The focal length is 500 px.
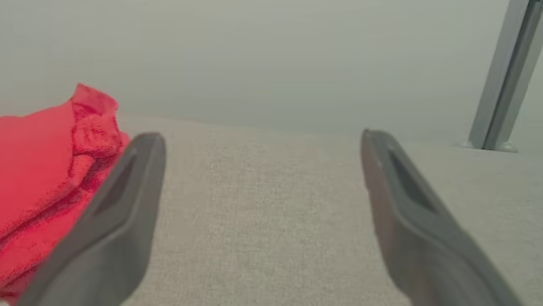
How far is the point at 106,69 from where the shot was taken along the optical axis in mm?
731

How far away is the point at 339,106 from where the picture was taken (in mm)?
763

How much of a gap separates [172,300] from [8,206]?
9.9cm

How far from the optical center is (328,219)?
358mm

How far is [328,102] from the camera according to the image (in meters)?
0.76

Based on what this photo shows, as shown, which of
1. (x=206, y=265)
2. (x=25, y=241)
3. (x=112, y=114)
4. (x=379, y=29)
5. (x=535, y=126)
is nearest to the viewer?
(x=25, y=241)

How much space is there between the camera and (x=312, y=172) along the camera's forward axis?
416 mm

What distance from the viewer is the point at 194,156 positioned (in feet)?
1.38

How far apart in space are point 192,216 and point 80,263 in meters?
0.28

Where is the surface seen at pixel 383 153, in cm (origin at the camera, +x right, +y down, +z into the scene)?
(2.1, 0.0, 9.8)

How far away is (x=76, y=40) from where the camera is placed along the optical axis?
70.6 cm

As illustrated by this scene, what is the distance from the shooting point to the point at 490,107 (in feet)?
2.53

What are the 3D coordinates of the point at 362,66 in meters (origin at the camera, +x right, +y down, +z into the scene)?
(0.134, -0.125, 0.731)

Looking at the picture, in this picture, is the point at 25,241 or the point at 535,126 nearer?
the point at 25,241

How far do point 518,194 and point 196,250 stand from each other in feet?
0.87

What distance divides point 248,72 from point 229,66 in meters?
0.03

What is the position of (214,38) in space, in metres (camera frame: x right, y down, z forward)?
(-0.083, -0.163, 0.706)

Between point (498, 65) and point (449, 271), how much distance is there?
0.74 metres

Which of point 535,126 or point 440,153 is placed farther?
point 535,126

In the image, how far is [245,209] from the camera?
359 millimetres

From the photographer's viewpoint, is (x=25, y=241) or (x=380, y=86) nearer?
(x=25, y=241)

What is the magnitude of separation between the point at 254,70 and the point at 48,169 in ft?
1.57

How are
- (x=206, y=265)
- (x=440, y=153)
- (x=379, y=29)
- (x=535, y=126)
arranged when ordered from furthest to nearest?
(x=535, y=126) > (x=379, y=29) > (x=440, y=153) > (x=206, y=265)
